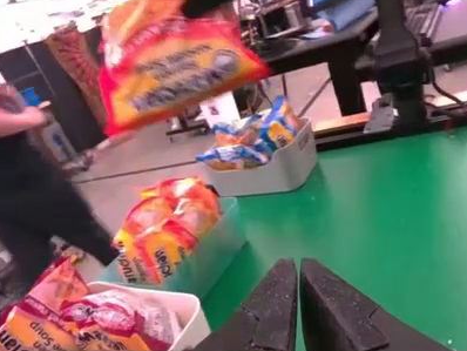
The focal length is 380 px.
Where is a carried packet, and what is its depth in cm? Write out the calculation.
Position in the image: (166, 63)
Edges: (100, 78), (237, 20)
Apparent size = √((237 - 100)² + (78 - 20)²) = 149 px
Actual size ≈ 11.6 cm
Distance from the camera = focal length · actual size / apparent size = 380 · 11.6 / 149 = 29.6 cm
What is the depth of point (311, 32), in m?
1.116
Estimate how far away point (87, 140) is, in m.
5.340
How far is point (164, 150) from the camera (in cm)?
451.5
